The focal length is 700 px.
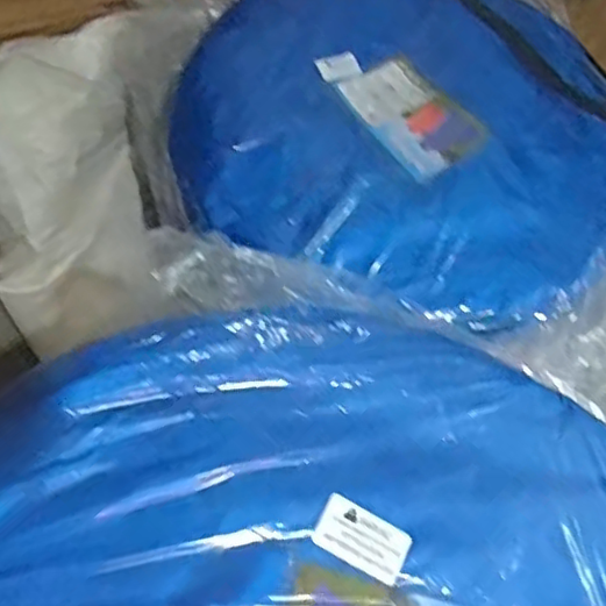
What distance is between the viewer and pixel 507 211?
752mm

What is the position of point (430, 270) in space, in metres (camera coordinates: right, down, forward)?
(0.131, -0.033, 0.716)

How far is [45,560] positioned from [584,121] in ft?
2.548

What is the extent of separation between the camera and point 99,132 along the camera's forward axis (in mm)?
941

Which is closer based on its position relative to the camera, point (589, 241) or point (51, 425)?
point (51, 425)

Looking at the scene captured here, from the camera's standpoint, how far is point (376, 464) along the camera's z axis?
405mm

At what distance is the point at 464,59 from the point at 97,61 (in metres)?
0.482

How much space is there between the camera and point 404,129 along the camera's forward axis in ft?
2.717

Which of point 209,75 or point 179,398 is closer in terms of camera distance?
point 179,398

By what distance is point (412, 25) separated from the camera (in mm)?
934

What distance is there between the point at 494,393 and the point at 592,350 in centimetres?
35.3

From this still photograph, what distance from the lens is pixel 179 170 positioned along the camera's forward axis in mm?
802

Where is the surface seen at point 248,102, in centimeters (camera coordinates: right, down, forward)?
(-6.2, -22.7, 80.5)

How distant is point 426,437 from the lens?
42.2 cm

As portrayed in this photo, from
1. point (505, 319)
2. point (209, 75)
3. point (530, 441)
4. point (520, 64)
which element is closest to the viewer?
point (530, 441)

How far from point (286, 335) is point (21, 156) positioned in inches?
22.72

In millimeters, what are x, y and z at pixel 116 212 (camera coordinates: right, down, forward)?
(-254, -124, 973)

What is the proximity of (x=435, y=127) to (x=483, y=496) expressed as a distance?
1.732 ft

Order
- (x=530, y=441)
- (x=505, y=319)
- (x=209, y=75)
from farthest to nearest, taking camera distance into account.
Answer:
(x=209, y=75) → (x=505, y=319) → (x=530, y=441)

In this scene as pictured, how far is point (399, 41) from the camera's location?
91.0cm

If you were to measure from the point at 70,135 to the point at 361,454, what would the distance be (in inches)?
25.44

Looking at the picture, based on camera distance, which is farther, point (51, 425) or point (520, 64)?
point (520, 64)

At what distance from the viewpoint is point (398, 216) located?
74.3 cm
